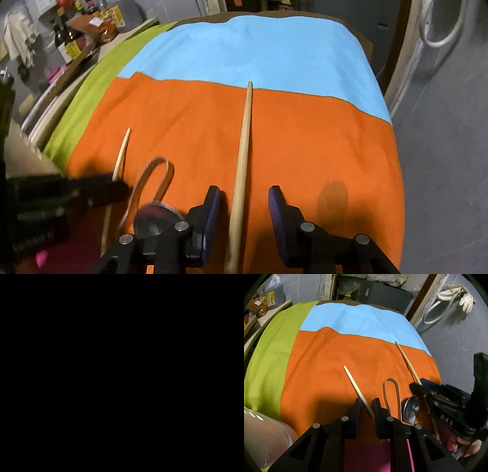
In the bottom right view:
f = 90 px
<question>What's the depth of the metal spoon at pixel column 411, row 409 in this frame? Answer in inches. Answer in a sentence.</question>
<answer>Along the camera's viewing axis, the metal spoon at pixel column 411, row 409 is 4.7 in out.</answer>
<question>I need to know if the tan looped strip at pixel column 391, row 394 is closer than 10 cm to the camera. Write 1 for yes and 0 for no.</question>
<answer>0</answer>
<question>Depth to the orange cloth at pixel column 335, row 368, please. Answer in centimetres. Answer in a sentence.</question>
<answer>The distance between the lens and the orange cloth at pixel column 335, row 368 is 13.1 cm.</answer>
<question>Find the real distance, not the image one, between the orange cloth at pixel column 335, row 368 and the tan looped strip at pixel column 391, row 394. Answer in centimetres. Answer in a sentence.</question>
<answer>The orange cloth at pixel column 335, row 368 and the tan looped strip at pixel column 391, row 394 sit about 9.4 cm from each other.</answer>
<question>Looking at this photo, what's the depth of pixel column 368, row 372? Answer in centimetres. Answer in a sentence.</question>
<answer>Looking through the camera, pixel column 368, row 372 is about 14.6 cm away.</answer>
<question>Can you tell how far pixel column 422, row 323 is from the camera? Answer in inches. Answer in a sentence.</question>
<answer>The estimated depth of pixel column 422, row 323 from the camera is 24.5 in.</answer>
